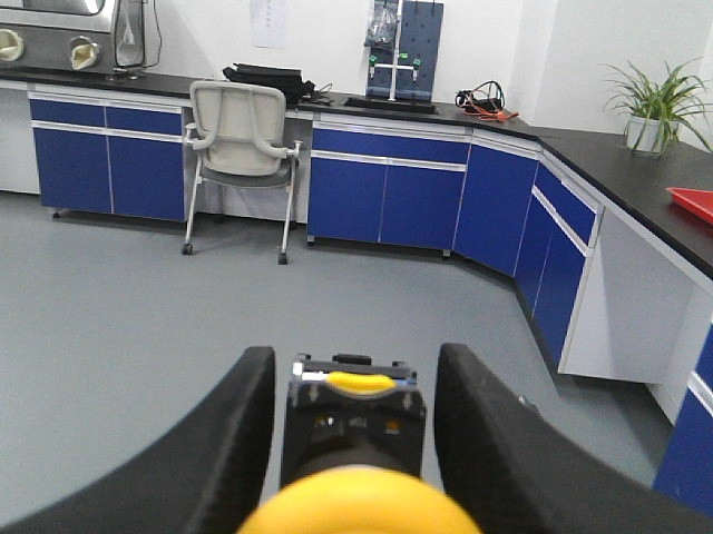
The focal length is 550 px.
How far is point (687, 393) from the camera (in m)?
1.122
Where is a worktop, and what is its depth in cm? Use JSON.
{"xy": [624, 167], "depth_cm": 192.1}
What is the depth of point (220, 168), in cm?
270.3
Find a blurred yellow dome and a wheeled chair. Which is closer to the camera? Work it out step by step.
Blurred yellow dome: at (357, 506), depth ≈ 7.5 cm
Wheeled chair: at (237, 122), depth ≈ 258.7 cm
Depths: 7.5 < 258.7
Closer to the camera: blurred yellow dome
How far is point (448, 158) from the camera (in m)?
2.780
